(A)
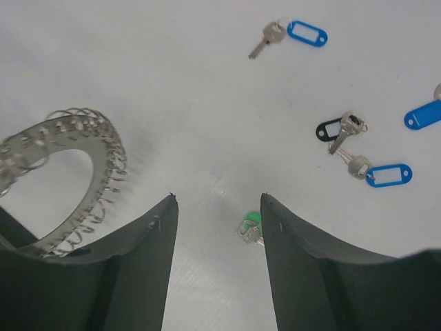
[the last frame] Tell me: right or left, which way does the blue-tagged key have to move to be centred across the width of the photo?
Left
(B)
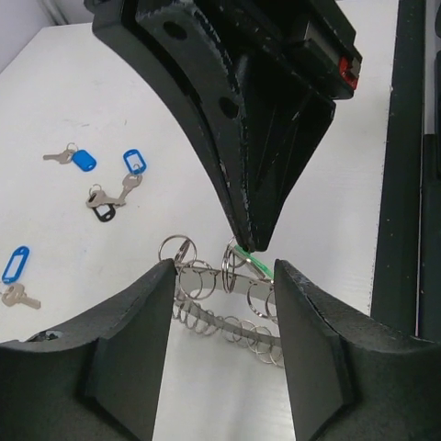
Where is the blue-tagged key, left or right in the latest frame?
Left
